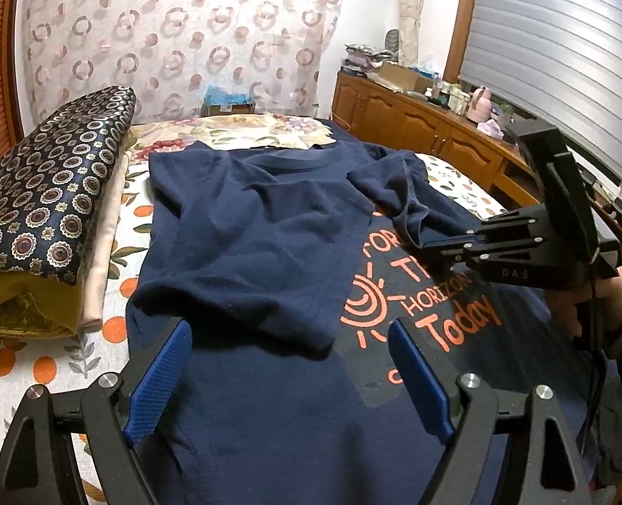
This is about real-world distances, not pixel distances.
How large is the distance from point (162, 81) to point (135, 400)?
2.05 metres

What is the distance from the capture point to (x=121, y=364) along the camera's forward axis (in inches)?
5.39

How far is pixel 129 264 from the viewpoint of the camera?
193 millimetres

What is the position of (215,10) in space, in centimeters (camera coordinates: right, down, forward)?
(-57.9, -156.7, 129.1)

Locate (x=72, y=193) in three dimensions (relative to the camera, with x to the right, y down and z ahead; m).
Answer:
(-0.146, -0.036, 0.130)

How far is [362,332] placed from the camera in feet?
0.61

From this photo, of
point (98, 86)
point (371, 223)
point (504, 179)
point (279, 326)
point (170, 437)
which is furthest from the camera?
point (98, 86)

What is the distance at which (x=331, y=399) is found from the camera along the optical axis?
148 millimetres

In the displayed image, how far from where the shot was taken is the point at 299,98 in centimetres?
194.9

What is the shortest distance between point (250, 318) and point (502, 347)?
7.94 inches

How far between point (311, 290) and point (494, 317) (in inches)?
6.64

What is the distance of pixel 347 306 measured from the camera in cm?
20.0

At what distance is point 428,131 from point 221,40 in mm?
1434

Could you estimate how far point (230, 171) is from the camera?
0.27m

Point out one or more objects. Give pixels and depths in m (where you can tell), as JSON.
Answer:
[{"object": "navy T-shirt", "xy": [259, 243], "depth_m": 0.207}, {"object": "bed", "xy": [50, 368]}]

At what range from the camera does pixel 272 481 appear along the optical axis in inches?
4.17

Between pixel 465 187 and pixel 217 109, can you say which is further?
pixel 217 109

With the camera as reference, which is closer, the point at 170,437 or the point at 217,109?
the point at 170,437
